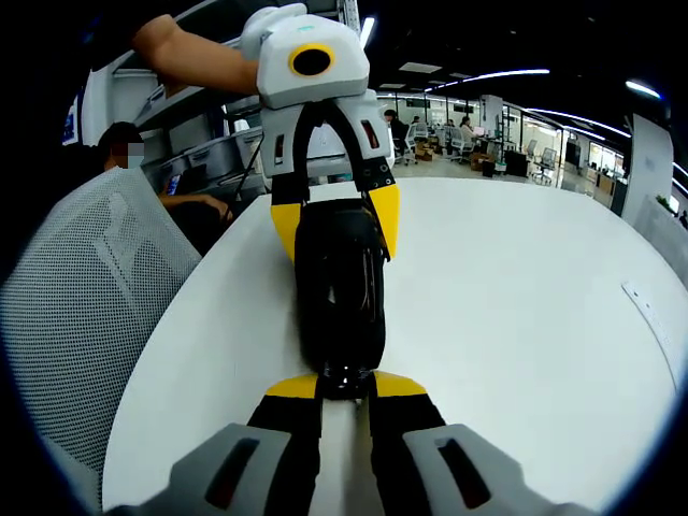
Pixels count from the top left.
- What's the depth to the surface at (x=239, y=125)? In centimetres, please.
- 246.1 centimetres
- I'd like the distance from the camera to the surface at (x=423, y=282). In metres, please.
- 0.197 metres
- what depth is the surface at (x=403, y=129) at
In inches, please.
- 152.7 inches
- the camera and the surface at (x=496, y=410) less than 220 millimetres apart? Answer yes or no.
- yes
